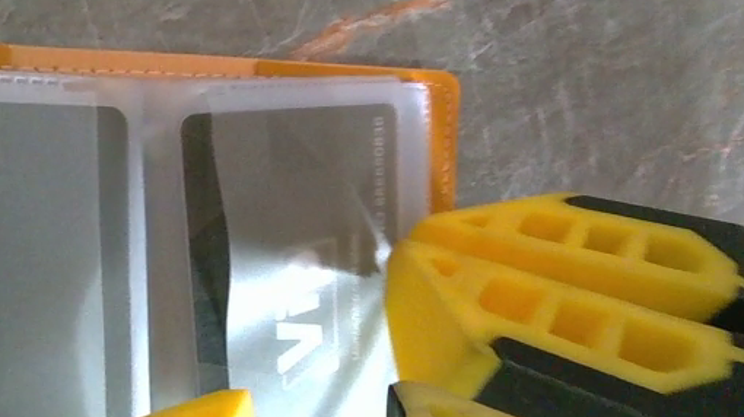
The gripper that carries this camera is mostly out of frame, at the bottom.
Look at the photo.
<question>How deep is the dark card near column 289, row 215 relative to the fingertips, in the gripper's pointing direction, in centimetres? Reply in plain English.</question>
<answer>Along the gripper's pointing direction, the dark card near column 289, row 215 lies ahead of the fingertips by 3.7 centimetres.</answer>
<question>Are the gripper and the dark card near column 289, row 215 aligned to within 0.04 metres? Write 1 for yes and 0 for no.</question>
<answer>1</answer>
